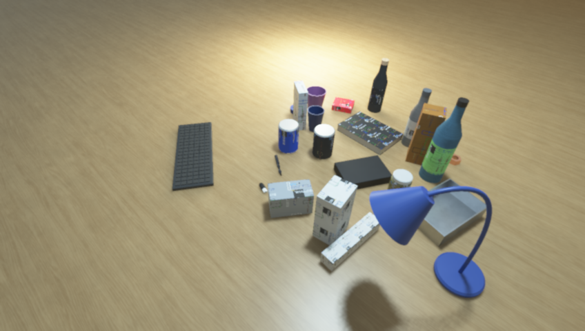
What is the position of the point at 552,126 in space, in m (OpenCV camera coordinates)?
(1.110, -0.166, 1.326)

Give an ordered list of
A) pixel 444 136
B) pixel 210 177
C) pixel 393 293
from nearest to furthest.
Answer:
pixel 393 293 < pixel 444 136 < pixel 210 177

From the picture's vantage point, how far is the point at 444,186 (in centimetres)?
101.8

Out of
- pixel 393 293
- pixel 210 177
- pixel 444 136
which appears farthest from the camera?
pixel 210 177

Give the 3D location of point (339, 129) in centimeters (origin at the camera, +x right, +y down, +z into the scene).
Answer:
(18.9, -14.7, 126.5)

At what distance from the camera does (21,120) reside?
1281mm

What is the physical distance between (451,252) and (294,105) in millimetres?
759

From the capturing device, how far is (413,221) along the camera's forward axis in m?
0.588

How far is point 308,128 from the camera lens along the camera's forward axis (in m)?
1.279

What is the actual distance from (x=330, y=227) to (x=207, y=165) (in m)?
0.500

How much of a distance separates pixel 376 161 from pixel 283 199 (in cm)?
39.4

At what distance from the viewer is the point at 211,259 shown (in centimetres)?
83.3

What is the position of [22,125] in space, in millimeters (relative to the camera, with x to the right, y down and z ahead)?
(-1088, -160, 1253)

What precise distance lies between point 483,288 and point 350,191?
0.406m

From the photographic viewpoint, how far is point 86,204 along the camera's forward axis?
37.90 inches

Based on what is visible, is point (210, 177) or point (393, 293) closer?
point (393, 293)

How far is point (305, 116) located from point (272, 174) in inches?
11.67

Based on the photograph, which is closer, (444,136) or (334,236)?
(334,236)

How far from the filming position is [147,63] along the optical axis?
5.557 ft

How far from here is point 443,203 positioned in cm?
99.3

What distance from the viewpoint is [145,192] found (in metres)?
1.003

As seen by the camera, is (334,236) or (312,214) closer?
(334,236)

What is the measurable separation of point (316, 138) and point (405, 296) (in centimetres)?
56.0
